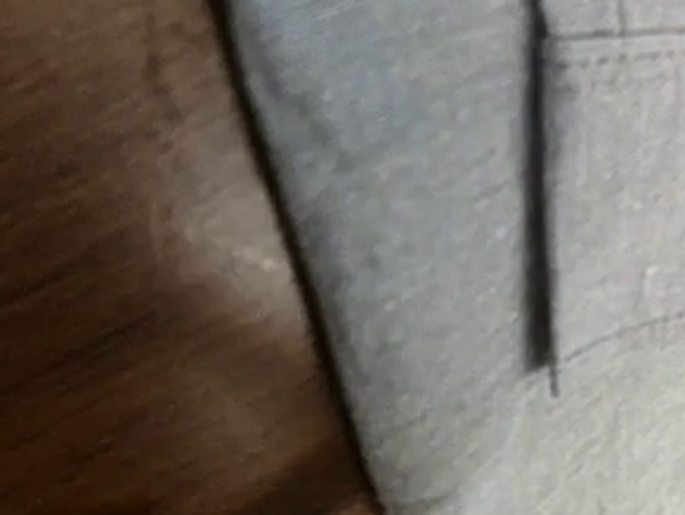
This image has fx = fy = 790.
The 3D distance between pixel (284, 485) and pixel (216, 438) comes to 1.4 centimetres.
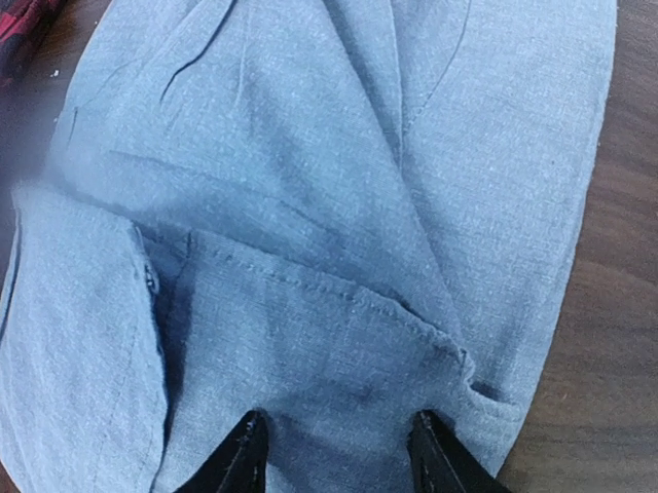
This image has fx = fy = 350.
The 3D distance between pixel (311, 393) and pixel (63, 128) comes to 20.6 centimetres.
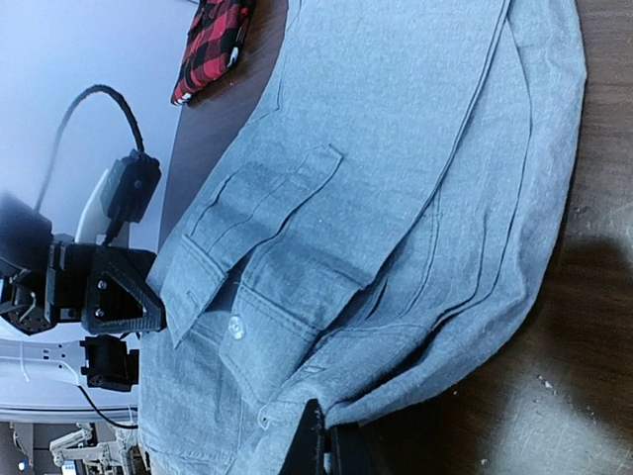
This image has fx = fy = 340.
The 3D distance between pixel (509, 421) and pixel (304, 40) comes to 29.3 centimetres.
